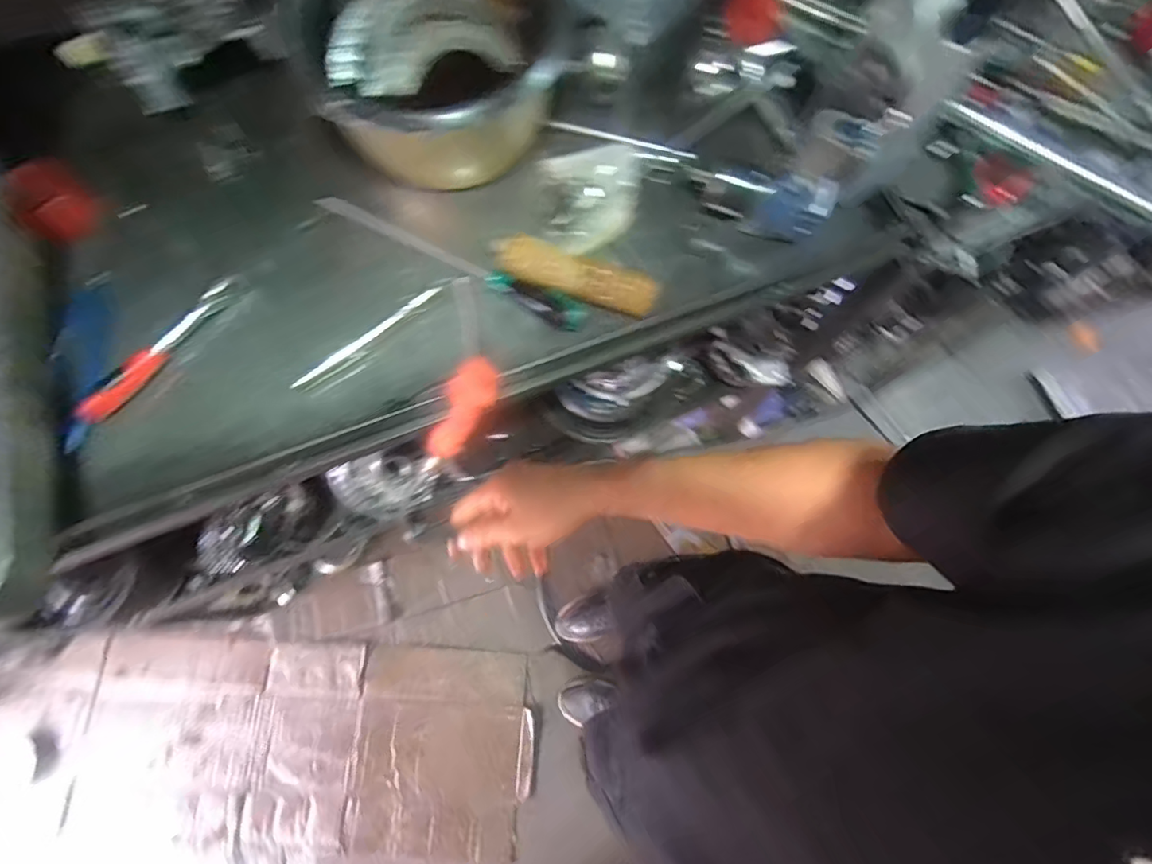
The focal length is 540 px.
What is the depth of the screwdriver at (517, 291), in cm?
62.2
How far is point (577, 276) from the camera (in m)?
0.597
